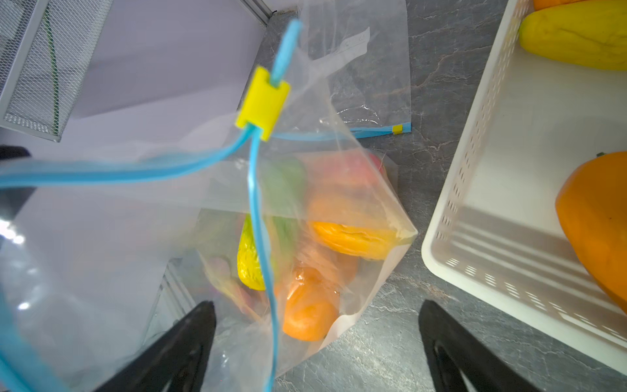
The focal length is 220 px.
estimated 3D distance, the surface at (528,339) to the surface at (207,80) (cm):
72.5
range to the surface at (528,339) (cm):
20.2
depth reading for the surface at (478,358) (cm):
6.4
the surface at (213,56) observed depth (cm):
56.9
depth to the surface at (207,80) (cm):
57.6
